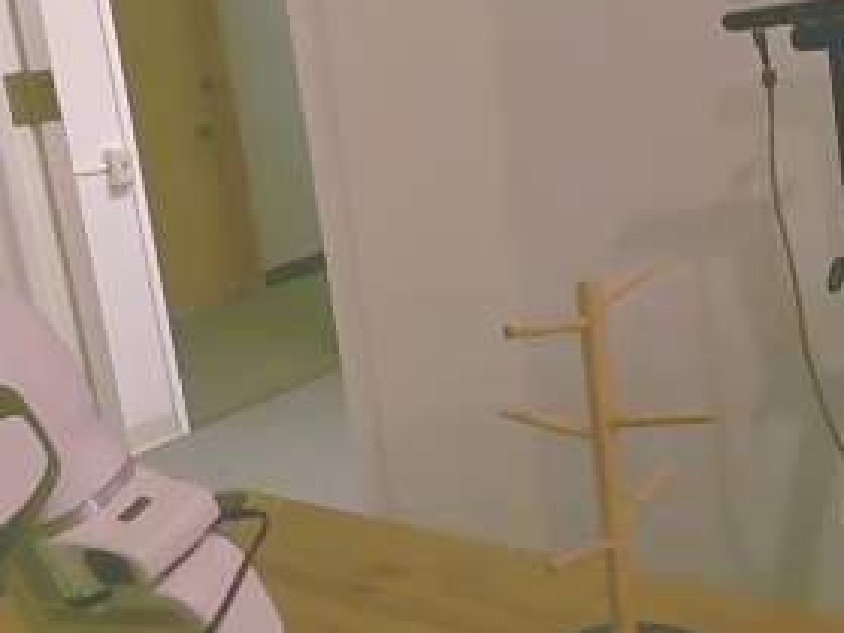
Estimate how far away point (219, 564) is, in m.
0.65
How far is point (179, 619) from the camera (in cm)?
66.1
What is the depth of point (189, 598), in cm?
63.2
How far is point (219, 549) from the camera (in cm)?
65.5
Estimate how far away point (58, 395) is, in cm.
64.3
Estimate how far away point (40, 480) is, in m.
0.60
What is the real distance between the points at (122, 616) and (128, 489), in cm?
8.3
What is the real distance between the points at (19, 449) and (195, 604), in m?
0.12
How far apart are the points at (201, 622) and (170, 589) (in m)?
0.03
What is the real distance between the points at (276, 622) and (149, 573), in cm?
8.3
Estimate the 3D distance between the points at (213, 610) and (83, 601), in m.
0.09
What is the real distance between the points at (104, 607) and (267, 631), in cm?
11.1
